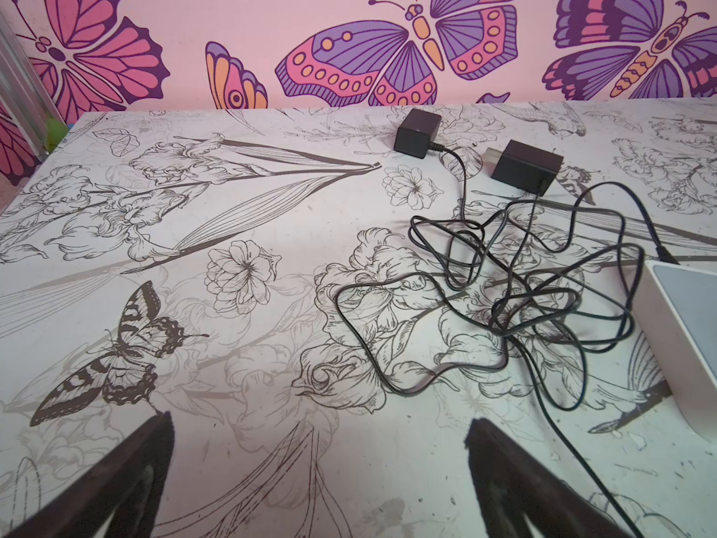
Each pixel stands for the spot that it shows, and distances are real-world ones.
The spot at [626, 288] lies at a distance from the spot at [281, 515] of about 269 millimeters.
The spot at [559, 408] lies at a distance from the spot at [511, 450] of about 129 millimeters.
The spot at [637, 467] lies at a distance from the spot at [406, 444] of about 114 millimeters.
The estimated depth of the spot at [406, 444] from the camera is 160 millimeters.
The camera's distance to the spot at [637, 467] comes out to 172 millimeters.
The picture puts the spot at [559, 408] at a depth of 184 millimeters.
